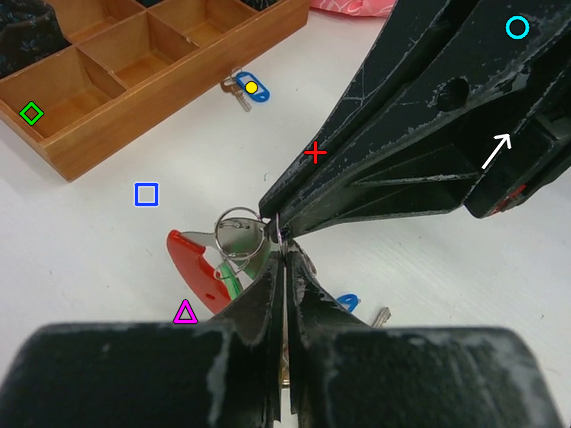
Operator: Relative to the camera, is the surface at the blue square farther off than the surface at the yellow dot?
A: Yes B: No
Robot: B
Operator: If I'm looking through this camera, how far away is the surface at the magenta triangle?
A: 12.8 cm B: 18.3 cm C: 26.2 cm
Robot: C
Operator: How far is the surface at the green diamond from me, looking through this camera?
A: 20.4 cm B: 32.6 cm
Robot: B
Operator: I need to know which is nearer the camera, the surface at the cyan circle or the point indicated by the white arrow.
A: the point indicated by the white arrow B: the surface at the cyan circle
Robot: B
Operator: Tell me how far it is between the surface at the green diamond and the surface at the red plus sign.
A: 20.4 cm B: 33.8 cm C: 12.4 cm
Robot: B
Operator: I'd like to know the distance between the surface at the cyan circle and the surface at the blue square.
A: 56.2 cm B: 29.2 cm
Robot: B
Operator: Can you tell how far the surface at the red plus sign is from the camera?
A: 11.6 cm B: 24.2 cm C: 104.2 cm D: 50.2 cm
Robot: A
